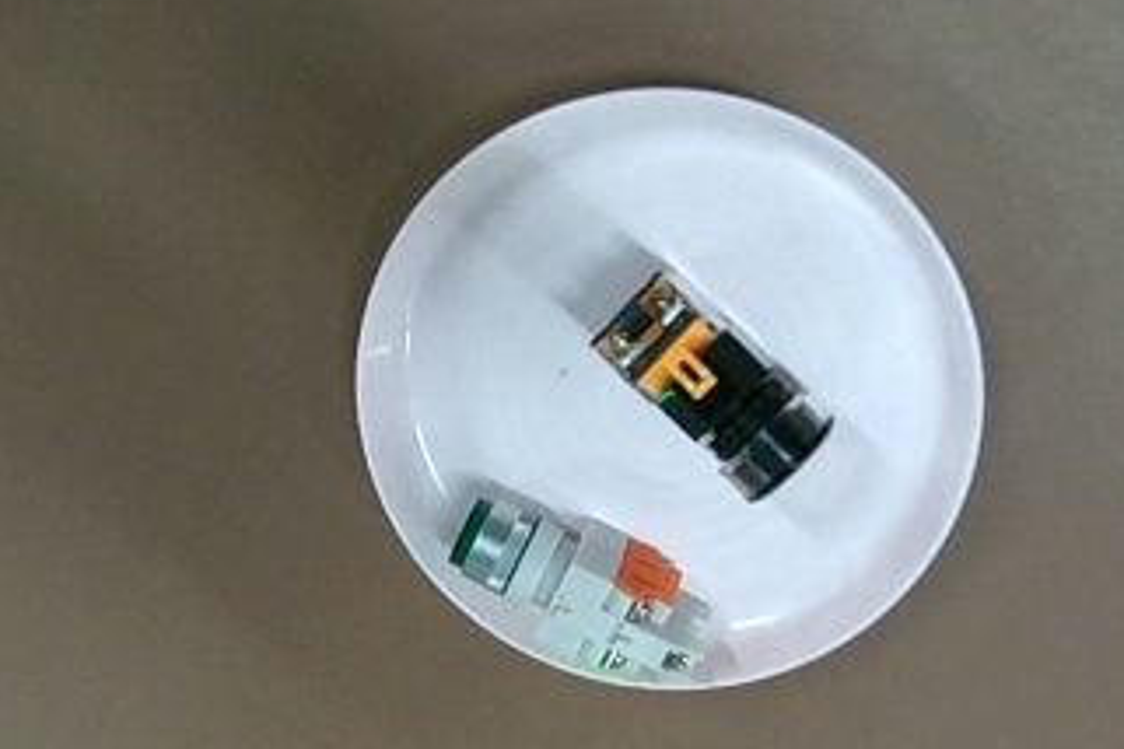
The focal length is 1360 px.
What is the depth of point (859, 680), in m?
0.440
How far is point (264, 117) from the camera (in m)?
0.405
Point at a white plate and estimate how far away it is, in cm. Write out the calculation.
Pixel: (484, 390)
Edges: (358, 346), (977, 423)
Apparent span = sqrt((977 - 358)^2 + (423 - 346)^2) = 624 px
Real span: about 18.4 cm
Distance from the camera = focal length * real span / apparent span = 1360 * 18.4 / 624 = 40.1 cm
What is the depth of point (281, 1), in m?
0.392
